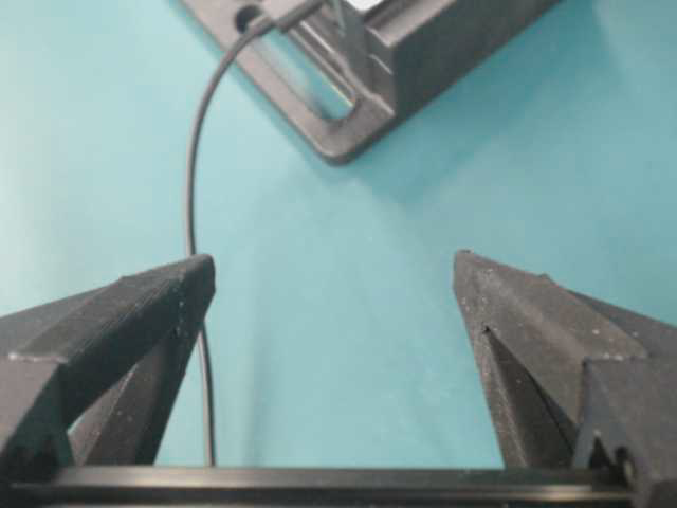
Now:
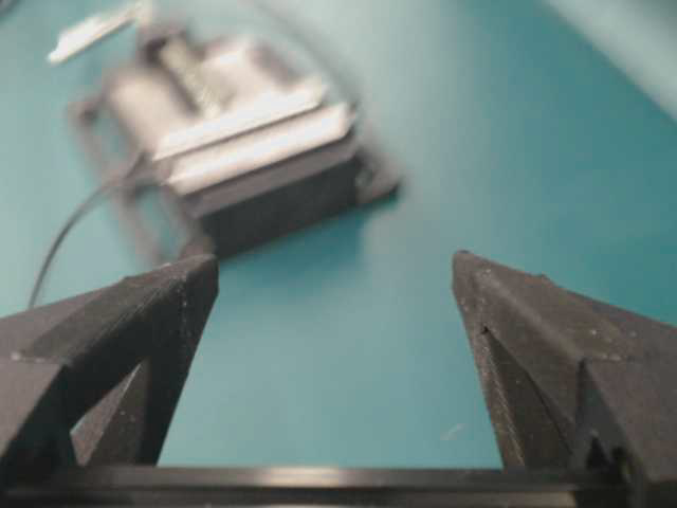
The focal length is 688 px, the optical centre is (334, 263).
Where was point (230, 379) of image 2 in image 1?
[422, 303]
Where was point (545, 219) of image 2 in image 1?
out of view
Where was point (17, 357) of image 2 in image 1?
on the gripper
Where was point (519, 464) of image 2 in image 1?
on the gripper
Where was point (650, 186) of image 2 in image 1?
out of view
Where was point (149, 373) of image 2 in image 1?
on the gripper
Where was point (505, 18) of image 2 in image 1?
out of view
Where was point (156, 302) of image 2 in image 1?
on the gripper
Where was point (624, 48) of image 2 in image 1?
out of view
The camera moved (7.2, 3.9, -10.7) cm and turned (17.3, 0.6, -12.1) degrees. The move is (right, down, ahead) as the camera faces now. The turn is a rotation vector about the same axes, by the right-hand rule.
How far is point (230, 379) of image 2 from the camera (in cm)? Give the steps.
In image 1: (422, 303)
Lens distortion: small
Without the rotation = (422, 303) rotated by (-17.3, -0.6, 12.1) degrees = (387, 539)
Disparity in y = 539 − 379 = 160 px
Pixels from centre = 539 − 263 = 276 px
Depth = (focal length × move down − pixels from centre × move ahead) / disparity = (688 × 3.9 − 276 × (-10.7)) / 160 = (2683.2 − (-2953.2)) / 160 = 5636.4 / 160 = 35.2 cm
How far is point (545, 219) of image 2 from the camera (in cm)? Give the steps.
In image 1: out of view, so can't triangulate
Depth by eye ≈ 41.5 cm
